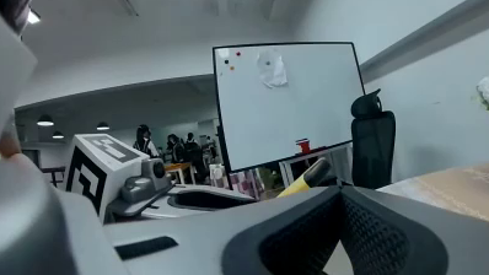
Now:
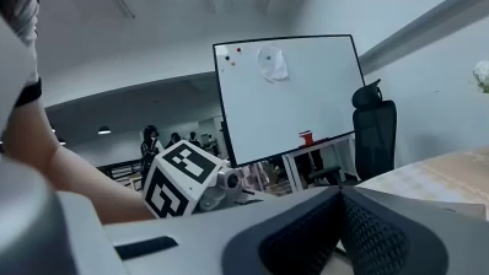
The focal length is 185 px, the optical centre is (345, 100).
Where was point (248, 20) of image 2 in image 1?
[251, 24]
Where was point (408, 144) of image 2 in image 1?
[406, 156]
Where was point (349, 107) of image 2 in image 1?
[348, 116]
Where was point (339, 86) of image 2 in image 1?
[338, 94]
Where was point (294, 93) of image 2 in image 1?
[292, 100]
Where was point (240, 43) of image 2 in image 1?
[240, 47]
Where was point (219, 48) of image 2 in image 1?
[219, 51]
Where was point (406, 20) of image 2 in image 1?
[408, 30]
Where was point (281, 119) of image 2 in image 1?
[279, 126]
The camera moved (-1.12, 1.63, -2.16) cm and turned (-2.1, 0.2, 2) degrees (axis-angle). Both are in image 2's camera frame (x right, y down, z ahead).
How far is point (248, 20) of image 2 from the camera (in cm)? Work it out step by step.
In image 1: (251, 24)
Lens distortion: too large to triangulate
Estimated depth ≈ 299.5 cm
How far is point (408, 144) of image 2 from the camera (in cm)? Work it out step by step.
In image 1: (406, 156)
Lens distortion: small
Without the rotation = (406, 156) rotated by (2.1, -0.2, -2) degrees = (406, 147)
Parallax in y = 147 − 144 = 3 px, too small to triangulate
Estimated depth ≈ 159.5 cm
